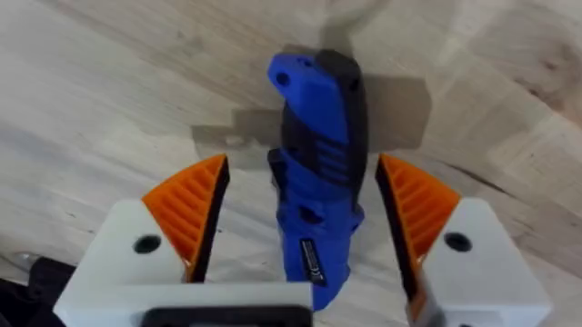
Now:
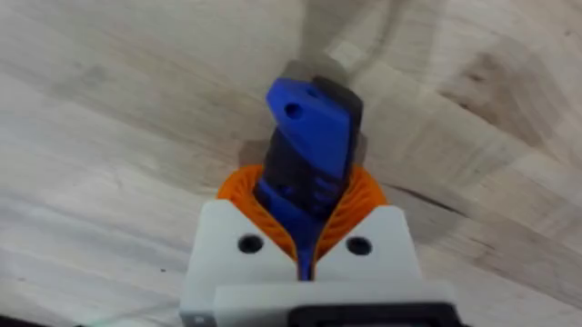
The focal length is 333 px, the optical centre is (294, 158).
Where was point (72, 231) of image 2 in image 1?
[146, 187]
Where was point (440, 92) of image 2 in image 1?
[513, 78]
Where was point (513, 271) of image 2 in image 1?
[548, 252]
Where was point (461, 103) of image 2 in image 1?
[531, 89]
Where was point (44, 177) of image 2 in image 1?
[130, 137]
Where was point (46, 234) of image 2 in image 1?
[123, 189]
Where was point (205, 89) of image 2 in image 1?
hidden
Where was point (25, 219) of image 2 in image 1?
[107, 174]
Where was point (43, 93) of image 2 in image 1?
[143, 59]
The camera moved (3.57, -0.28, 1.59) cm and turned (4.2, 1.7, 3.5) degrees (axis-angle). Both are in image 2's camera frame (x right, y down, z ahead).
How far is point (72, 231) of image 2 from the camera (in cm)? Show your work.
Same point in image 1: (146, 187)
Lens distortion: small
Without the rotation = (146, 187) rotated by (-4.2, -1.7, -3.5) degrees = (135, 222)
Parallax in x = 135 - 72 = 63 px
Pixels from centre = 135 - 294 = -159 px
Depth = (focal length * move right - pixels from centre * move ahead) / parallax = (333 * 3.57 - (-159) * 1.59) / 63 = (1188.81 - (-252.81)) / 63 = 1441.62 / 63 = 22.9 cm
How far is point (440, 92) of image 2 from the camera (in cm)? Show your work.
Same point in image 1: (513, 78)
Lens distortion: small
Without the rotation = (513, 78) rotated by (-4.2, -1.7, -3.5) degrees = (491, 92)
Parallax in x = 491 - 440 = 51 px
Pixels from centre = 491 - 294 = 197 px
Depth = (focal length * move right - pixels from centre * move ahead) / parallax = (333 * 3.57 - 197 * 1.59) / 51 = (1188.81 - 313.23) / 51 = 875.58 / 51 = 17.2 cm
